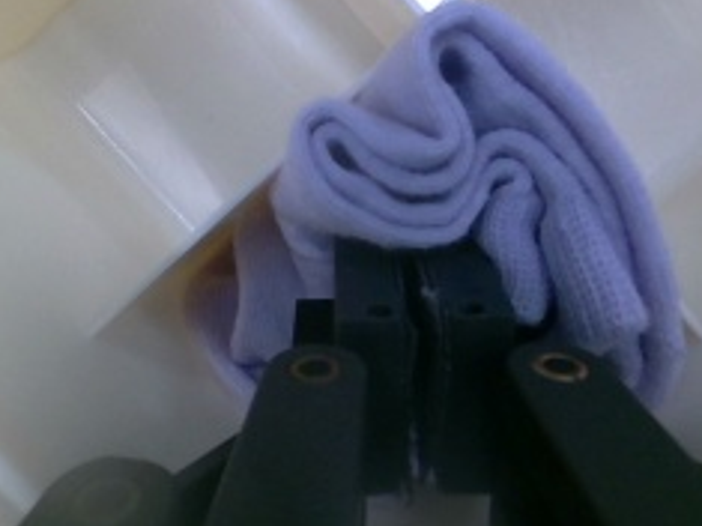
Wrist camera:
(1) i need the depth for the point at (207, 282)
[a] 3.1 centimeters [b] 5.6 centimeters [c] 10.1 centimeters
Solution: c
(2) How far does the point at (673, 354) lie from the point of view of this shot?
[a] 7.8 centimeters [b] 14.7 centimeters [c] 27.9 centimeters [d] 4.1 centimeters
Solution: a
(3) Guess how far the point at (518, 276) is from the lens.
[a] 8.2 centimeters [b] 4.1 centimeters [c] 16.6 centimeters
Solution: a
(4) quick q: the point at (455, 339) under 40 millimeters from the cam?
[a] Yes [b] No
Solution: b
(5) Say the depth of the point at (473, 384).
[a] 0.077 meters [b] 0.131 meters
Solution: a
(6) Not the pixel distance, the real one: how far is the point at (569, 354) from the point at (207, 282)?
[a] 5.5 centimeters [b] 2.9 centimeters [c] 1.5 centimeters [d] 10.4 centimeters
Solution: a
